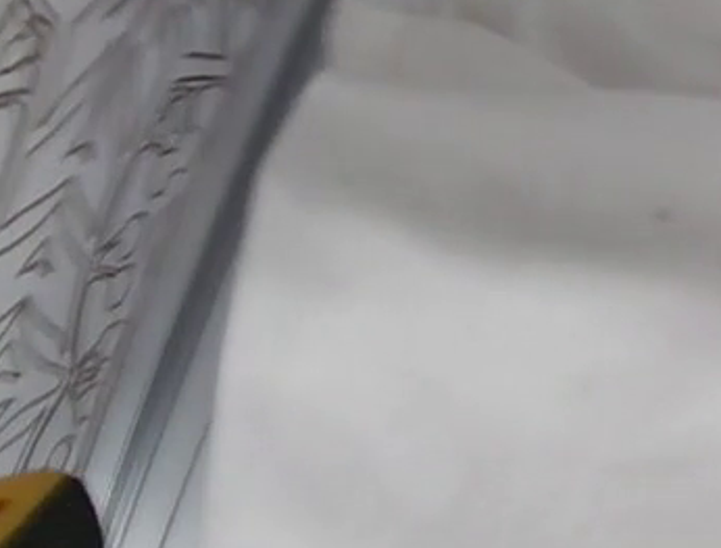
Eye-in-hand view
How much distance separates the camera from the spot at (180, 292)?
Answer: 21.4 centimeters
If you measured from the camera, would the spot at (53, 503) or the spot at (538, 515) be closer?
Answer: the spot at (53, 503)
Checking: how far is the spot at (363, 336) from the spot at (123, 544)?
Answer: 9.7 centimeters
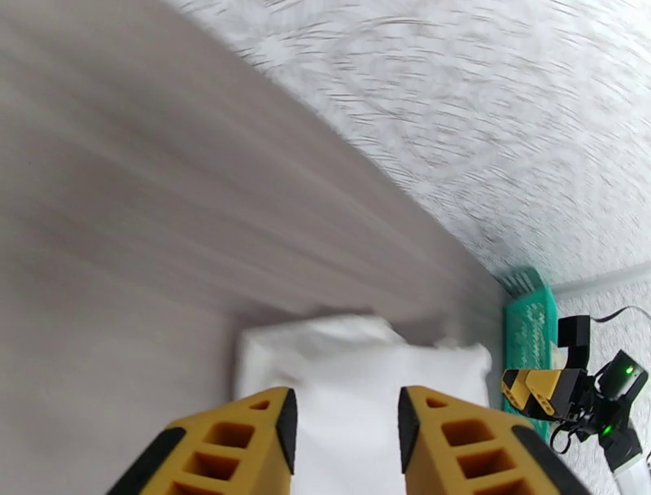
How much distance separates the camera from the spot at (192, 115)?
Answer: 18.5 centimeters
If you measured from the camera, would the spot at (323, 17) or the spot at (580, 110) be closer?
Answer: the spot at (323, 17)
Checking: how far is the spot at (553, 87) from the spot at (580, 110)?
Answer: 4.7 centimeters
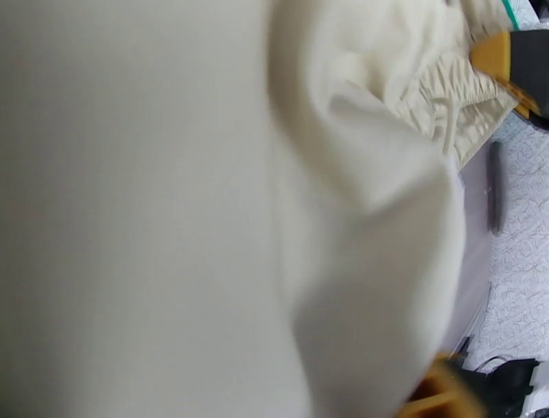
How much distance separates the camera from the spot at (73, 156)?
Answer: 6.0 centimeters
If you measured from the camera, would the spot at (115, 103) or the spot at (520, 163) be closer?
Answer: the spot at (115, 103)
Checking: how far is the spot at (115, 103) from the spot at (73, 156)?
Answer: 1.9 centimeters
